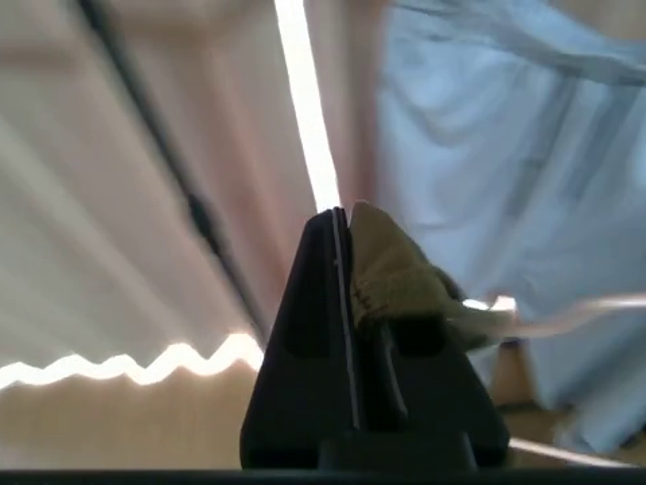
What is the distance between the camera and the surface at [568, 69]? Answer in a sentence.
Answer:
Looking through the camera, the surface at [568, 69] is about 40 centimetres away.
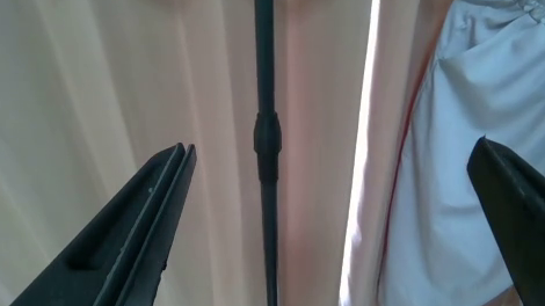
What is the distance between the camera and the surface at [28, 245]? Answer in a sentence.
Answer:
Looking through the camera, the surface at [28, 245] is about 83 centimetres away.
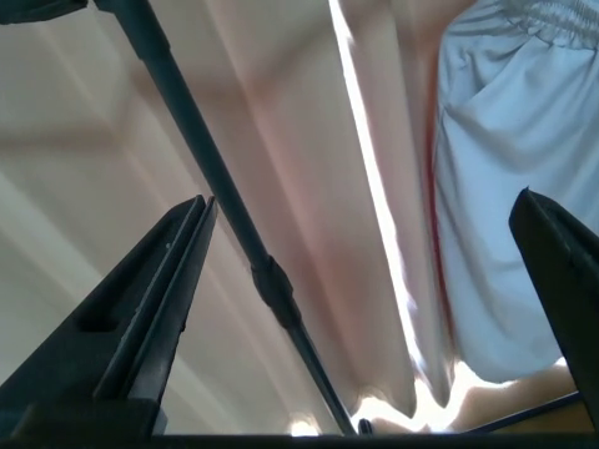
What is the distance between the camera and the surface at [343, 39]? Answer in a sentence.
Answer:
Looking through the camera, the surface at [343, 39] is about 43 centimetres away.
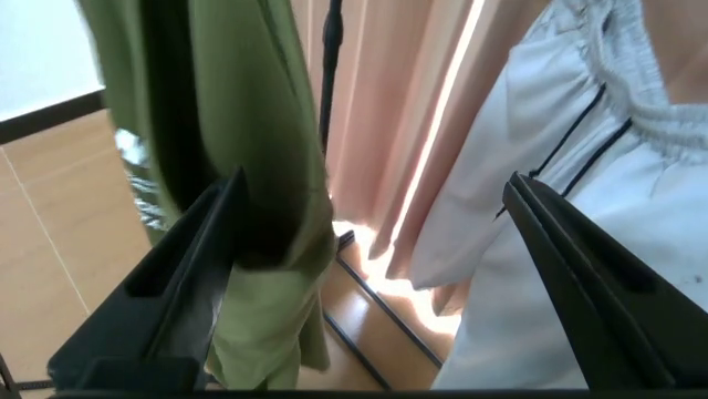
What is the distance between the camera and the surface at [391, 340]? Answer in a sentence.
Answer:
Looking through the camera, the surface at [391, 340] is about 107 centimetres away.
